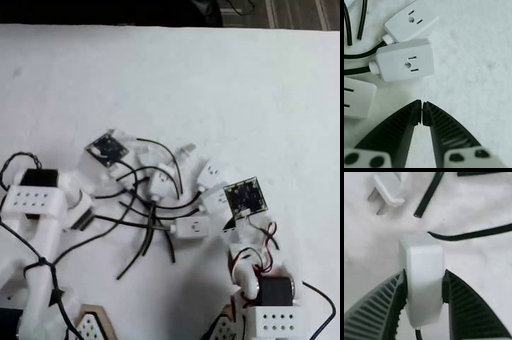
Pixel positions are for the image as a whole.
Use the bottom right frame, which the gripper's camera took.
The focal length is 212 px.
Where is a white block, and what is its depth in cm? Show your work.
Location: (423, 258)
Edge pixels: (407, 281), (442, 278)
Size in the image = √((442 − 407)² + (281 − 278)²) = 35 px
Real size ≈ 1.9 cm
Depth = focal length × real size ÷ size in the image = 212 × 1.9 ÷ 35 = 11.5 cm
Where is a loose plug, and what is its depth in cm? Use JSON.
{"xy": [391, 185], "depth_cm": 13.5}
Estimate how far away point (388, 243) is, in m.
0.16
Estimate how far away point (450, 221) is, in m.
0.15
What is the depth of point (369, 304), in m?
0.10
